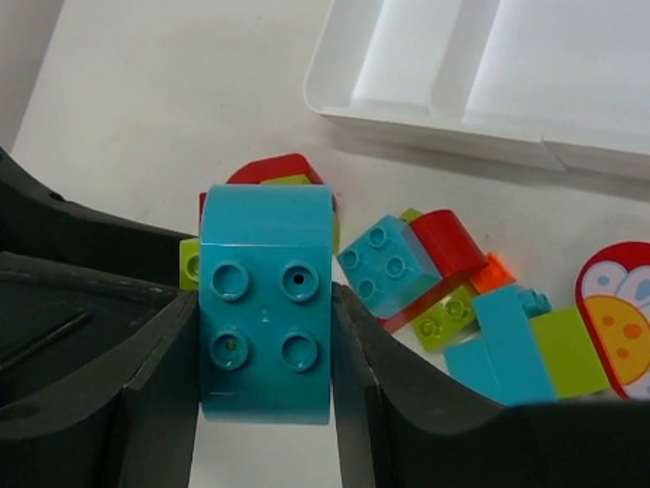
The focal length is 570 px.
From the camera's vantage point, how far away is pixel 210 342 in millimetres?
130

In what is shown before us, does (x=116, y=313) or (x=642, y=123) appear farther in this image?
(x=642, y=123)

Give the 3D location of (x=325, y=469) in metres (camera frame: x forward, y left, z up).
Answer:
(0.306, 0.000, -0.119)

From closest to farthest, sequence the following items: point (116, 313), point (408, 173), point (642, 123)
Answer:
point (116, 313)
point (642, 123)
point (408, 173)

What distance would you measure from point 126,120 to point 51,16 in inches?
12.14

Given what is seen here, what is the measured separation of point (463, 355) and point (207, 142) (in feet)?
0.836

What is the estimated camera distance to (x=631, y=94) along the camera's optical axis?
0.250 m

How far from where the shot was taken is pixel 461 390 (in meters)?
0.084

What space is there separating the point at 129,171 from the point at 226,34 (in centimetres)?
14.0

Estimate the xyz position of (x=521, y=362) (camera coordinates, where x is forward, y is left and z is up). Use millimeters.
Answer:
(229, -76, -46)

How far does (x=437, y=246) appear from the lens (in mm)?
255

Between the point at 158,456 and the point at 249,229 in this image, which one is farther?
the point at 249,229

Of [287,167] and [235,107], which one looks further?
[235,107]

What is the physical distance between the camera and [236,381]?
13.2 cm

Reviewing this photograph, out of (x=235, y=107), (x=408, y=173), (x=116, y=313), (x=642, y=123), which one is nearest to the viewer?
(x=116, y=313)

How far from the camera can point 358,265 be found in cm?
24.9

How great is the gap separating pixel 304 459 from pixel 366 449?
0.834 ft

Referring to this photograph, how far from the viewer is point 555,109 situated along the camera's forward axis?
0.881 ft

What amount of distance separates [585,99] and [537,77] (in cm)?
2.6

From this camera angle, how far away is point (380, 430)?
0.235ft

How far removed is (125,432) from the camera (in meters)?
0.074

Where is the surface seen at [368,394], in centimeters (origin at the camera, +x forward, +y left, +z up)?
(8.2, -0.6, -2.1)
